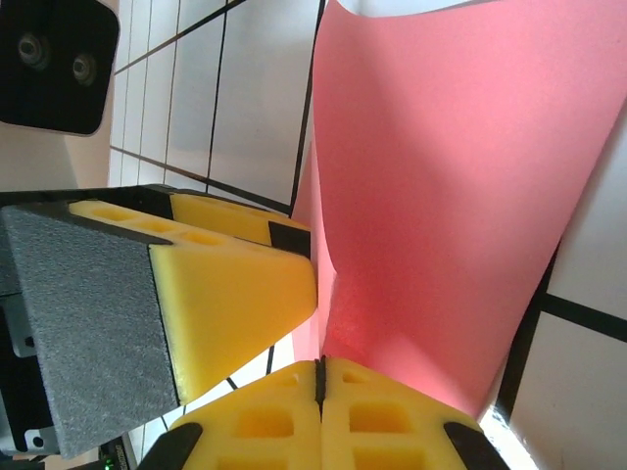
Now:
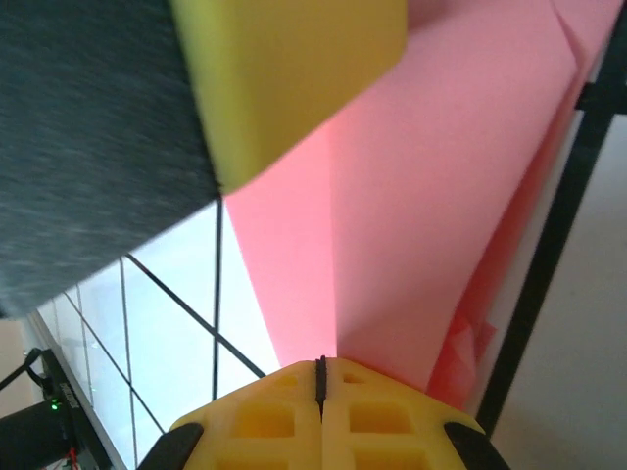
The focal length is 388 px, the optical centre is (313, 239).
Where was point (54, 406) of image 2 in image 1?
[107, 467]
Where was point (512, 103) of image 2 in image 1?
[479, 287]
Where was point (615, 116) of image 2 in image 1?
[541, 311]
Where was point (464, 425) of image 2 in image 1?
on the gripper
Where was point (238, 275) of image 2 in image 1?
hidden
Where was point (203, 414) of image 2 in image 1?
on the gripper
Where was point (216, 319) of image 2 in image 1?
hidden
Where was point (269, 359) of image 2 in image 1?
hidden
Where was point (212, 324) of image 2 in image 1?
hidden
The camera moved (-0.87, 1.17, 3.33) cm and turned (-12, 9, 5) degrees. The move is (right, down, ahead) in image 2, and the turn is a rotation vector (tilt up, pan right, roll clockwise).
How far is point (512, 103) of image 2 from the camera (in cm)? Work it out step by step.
In image 1: (479, 287)
Lens distortion: small
Without the rotation = (479, 287) rotated by (12, -9, -5) degrees = (411, 194)
Parallax in x = 411 - 512 = -101 px
Pixels from centre = 411 - 313 = 98 px
Depth = (focal length * move right - pixels from centre * move ahead) / parallax = (388 * (-0.87) - 98 * 3.33) / (-101) = (-337.56 - 326.34) / (-101) = -663.9 / (-101) = 6.6 cm
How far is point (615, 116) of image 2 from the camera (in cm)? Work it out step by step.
In image 1: (541, 311)
Lens distortion: small
Without the rotation = (541, 311) rotated by (12, -9, -5) degrees = (465, 211)
Parallax in x = 465 - 615 = -150 px
Pixels from centre = 465 - 313 = 152 px
Depth = (focal length * move right - pixels from centre * move ahead) / parallax = (388 * (-0.87) - 152 * 3.33) / (-150) = (-337.56 - 506.16) / (-150) = -843.72 / (-150) = 5.6 cm
